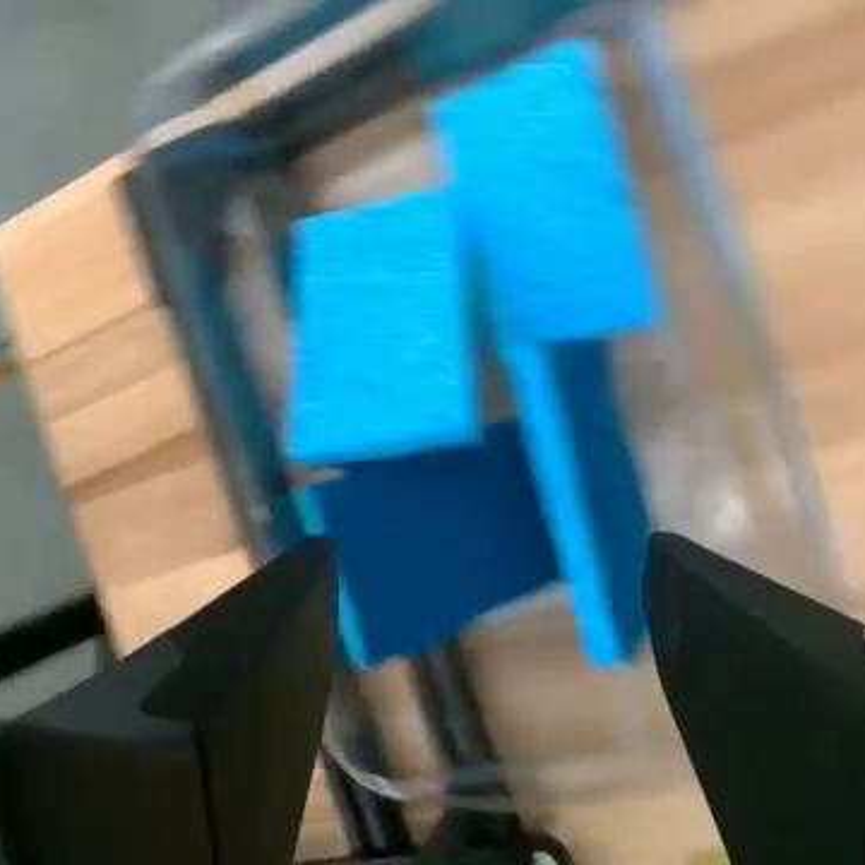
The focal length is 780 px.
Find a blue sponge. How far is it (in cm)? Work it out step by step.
Pixel: (385, 368)
Edges: (295, 337), (469, 318)
Span in pixels = √((469 - 295)² + (337 - 318)²) = 175 px
Actual span ≈ 6.2 cm
Distance from the camera = focal length · actual span / span in pixels = 780 · 6.2 / 175 = 27.6 cm
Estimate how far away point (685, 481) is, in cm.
29.3
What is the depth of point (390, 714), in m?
0.341
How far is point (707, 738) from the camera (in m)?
0.088
